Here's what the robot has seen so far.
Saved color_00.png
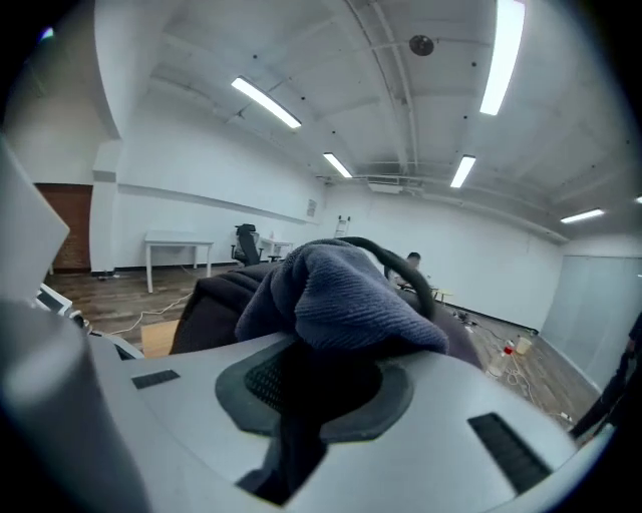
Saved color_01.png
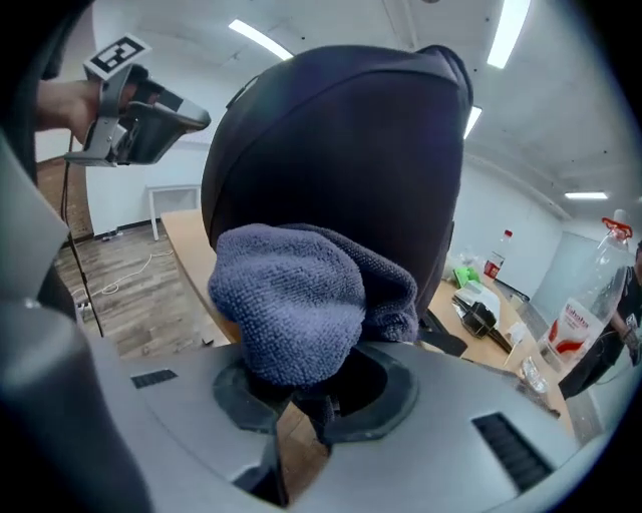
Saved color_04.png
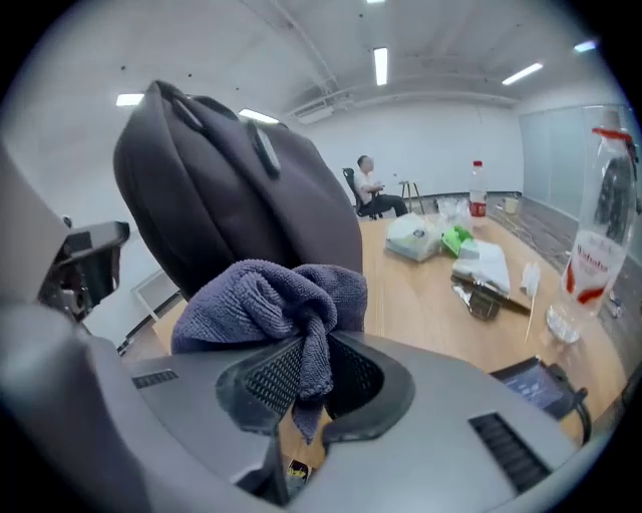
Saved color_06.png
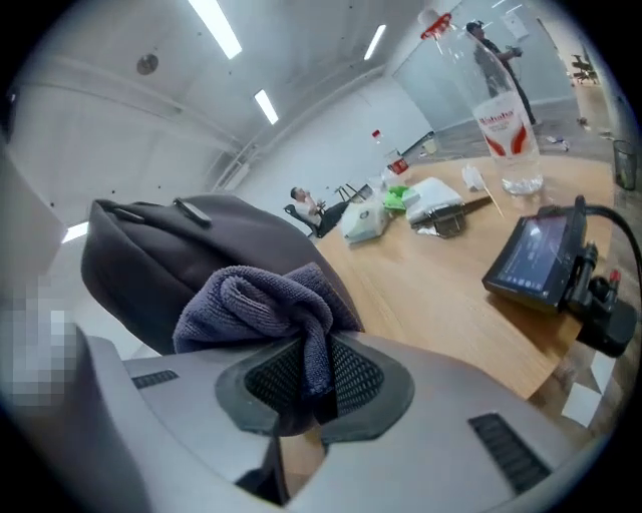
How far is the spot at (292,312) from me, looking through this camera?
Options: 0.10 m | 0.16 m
0.10 m
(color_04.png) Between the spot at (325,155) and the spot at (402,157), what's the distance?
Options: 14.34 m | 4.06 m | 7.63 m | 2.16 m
2.16 m
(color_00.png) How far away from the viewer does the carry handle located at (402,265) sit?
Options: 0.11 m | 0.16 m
0.11 m
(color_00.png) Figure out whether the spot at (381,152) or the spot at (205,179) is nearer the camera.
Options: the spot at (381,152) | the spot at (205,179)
the spot at (205,179)
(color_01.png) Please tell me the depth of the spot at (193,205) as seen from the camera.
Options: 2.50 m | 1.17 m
2.50 m
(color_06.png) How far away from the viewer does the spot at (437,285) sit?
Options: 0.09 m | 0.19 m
0.19 m
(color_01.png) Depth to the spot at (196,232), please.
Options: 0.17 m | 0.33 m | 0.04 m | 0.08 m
0.33 m
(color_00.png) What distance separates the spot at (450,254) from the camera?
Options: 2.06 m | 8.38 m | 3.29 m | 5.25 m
3.29 m
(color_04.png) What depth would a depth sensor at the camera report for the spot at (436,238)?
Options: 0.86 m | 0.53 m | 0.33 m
0.33 m
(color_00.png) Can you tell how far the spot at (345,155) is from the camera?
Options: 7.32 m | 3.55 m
3.55 m
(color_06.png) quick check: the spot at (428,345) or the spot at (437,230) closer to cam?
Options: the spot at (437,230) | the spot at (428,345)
the spot at (428,345)
